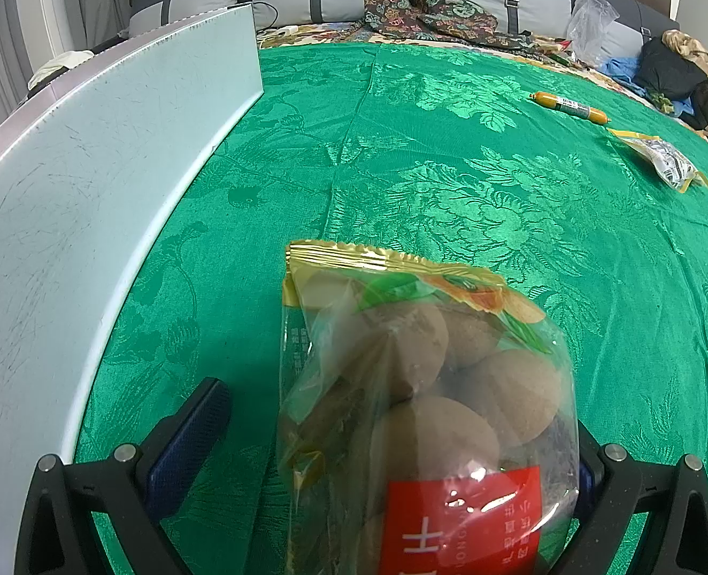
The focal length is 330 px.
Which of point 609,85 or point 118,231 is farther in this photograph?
point 609,85

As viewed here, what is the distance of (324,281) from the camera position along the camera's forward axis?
0.312 feet

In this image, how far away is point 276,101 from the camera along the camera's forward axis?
26.8 centimetres

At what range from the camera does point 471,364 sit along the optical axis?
6.6cm

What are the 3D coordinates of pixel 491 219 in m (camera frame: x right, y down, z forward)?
(0.074, -0.036, 0.164)

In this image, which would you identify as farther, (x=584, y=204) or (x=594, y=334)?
(x=584, y=204)

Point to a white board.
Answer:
(70, 219)

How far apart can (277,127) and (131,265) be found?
0.504 feet

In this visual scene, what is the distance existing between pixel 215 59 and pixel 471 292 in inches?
9.33

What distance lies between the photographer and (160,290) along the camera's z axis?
144 mm

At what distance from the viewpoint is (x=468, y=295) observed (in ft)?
0.260

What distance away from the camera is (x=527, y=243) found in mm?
154

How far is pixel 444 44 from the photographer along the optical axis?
26.09 inches

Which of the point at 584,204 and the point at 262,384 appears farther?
the point at 584,204

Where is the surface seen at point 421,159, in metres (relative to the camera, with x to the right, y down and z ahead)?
(0.043, -0.082, 0.198)

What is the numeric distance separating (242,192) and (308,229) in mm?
57

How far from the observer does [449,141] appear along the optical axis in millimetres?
212

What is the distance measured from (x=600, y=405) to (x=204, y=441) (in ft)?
0.489
